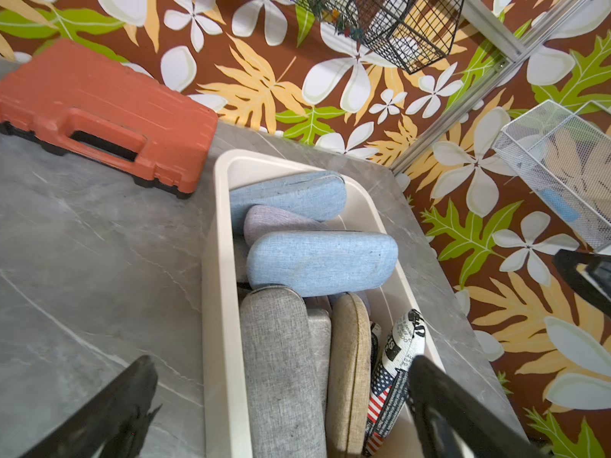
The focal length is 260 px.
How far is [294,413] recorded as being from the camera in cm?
19.4

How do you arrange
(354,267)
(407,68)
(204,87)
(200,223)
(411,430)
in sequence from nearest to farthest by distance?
(354,267)
(411,430)
(200,223)
(407,68)
(204,87)

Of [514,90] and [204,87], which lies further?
[514,90]

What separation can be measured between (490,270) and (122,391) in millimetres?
819

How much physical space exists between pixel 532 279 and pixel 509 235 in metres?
0.102

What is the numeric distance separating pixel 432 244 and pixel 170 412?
0.787 meters

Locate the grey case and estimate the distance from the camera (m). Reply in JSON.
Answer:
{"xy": [281, 356], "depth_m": 0.195}

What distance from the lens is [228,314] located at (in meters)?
0.188

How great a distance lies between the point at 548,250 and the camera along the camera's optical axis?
2.019 feet

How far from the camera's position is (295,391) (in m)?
0.196

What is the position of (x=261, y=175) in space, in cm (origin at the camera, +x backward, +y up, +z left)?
(-30.8, 6.1, 5.5)

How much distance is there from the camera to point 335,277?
251mm

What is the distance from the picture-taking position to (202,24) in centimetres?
43.9

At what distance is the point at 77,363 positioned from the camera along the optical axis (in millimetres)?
248

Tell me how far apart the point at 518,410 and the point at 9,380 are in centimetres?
90.2

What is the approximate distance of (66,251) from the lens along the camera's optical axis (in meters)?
0.289

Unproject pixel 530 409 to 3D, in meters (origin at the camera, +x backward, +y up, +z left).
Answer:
(-0.621, -0.372, -0.490)

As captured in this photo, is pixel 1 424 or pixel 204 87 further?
pixel 204 87
